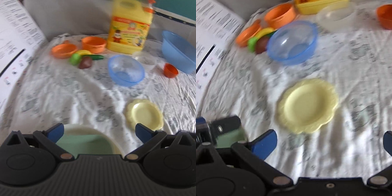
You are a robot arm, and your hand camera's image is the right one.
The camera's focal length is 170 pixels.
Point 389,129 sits 186 millimeters from the camera.
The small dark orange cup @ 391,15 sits 273 millimeters from the camera.
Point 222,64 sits 507 millimeters from the camera.
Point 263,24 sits 506 millimeters from the camera.
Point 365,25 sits 305 millimeters from the camera.
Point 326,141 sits 219 millimeters from the camera.
